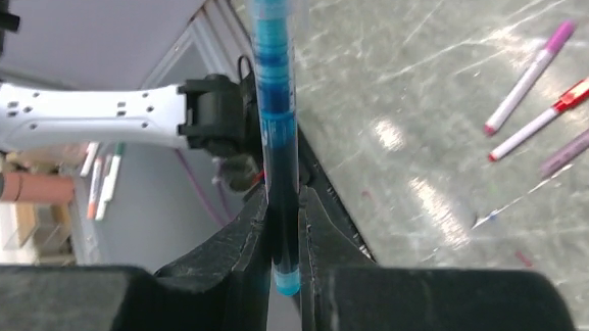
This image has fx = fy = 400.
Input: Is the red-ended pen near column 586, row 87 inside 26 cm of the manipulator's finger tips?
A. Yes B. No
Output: B
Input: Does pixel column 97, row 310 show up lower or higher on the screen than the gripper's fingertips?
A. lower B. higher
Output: A
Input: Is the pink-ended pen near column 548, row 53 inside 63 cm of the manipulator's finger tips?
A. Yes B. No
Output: A
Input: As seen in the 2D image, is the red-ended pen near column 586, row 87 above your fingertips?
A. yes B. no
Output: A
